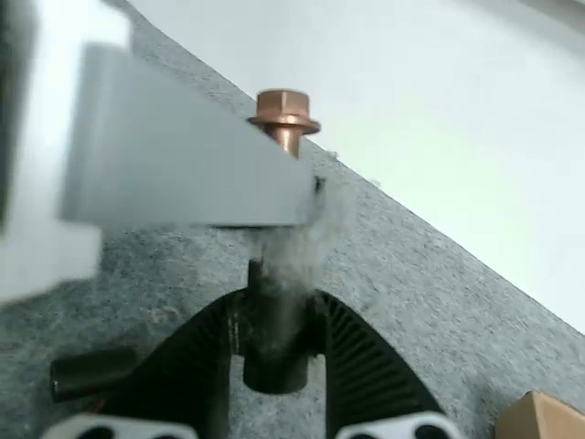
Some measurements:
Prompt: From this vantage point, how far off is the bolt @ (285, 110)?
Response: 4.1 inches

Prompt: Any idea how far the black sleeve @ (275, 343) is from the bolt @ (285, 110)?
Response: 2.4 inches

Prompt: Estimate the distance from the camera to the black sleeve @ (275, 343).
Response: 4.2 inches

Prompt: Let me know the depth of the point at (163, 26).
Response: 23.1 inches

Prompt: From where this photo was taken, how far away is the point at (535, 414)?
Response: 9.2 inches

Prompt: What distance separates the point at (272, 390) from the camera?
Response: 4.3 inches

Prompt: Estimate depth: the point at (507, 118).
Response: 15.4 inches

